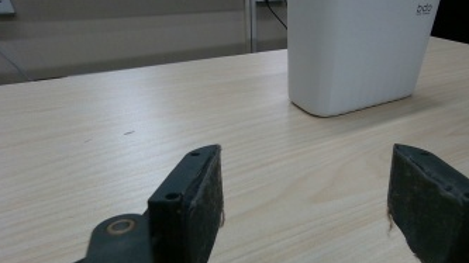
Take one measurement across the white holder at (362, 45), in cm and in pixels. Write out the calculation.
Physical size ≈ 14.4 cm
Opposite edges: (288, 50), (426, 50)
Size in the image = 426 - 288 = 138 px
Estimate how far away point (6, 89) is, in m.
0.345
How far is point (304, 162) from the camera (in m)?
0.233
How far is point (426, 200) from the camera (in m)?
0.080
